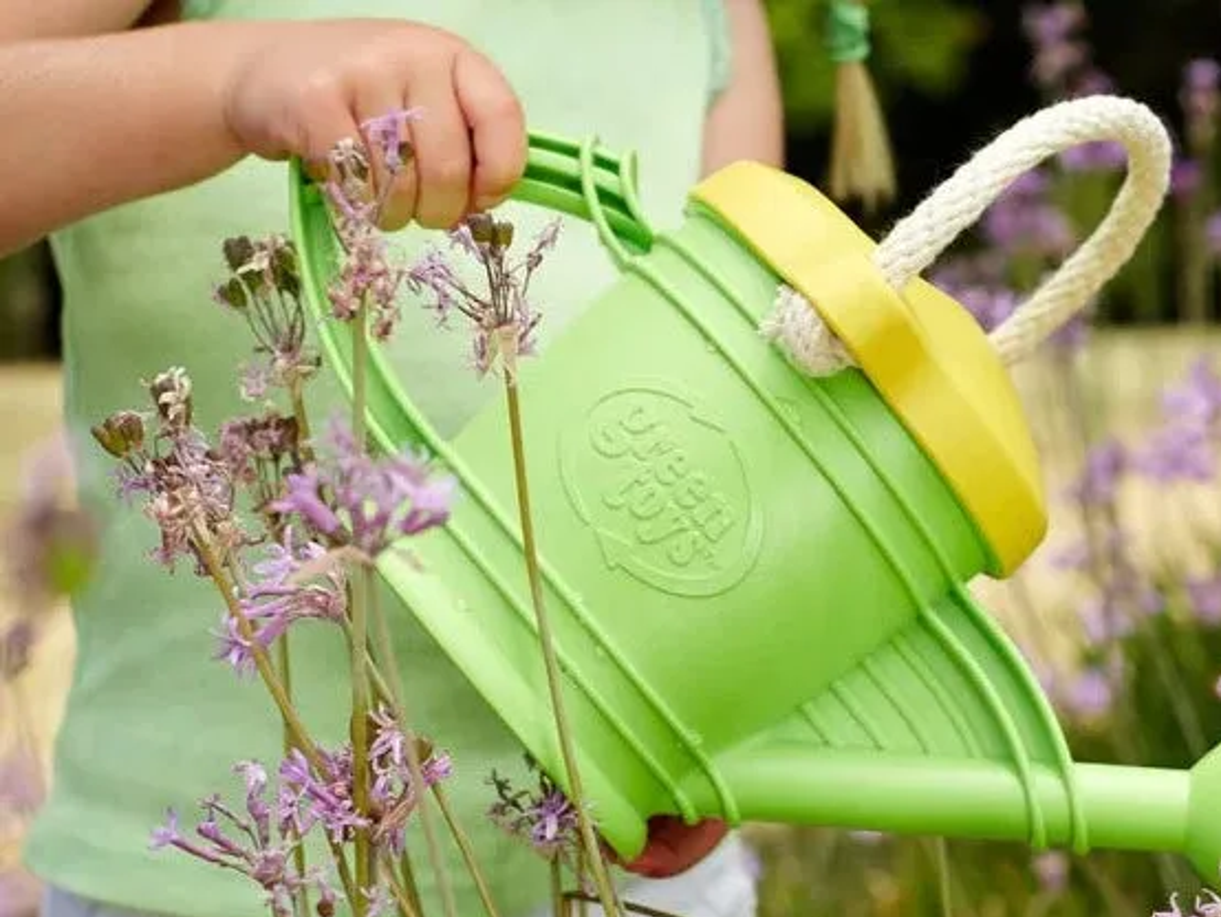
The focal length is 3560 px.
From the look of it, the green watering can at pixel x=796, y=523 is 788 mm from the camera.
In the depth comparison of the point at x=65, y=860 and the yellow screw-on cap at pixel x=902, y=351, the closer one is the yellow screw-on cap at pixel x=902, y=351.
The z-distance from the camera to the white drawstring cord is 754 mm.
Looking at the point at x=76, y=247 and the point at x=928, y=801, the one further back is the point at x=76, y=247.
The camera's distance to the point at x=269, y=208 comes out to 937 mm.
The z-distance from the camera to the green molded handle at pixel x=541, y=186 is 804 mm.
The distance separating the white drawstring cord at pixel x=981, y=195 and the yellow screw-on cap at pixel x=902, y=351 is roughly 39 mm.
